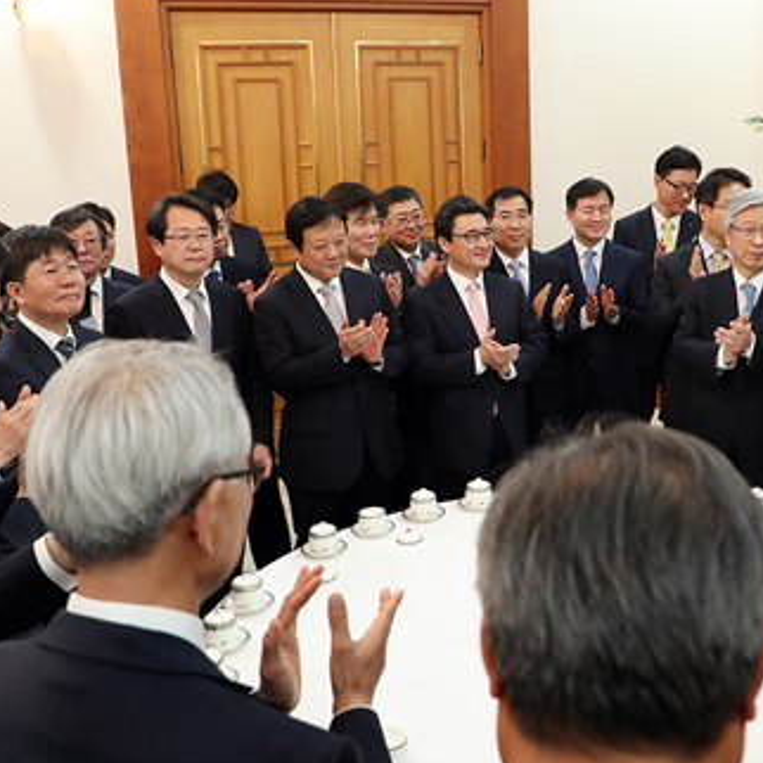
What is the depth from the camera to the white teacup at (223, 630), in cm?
200.4
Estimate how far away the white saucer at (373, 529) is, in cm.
261.3
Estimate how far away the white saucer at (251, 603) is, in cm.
218.6
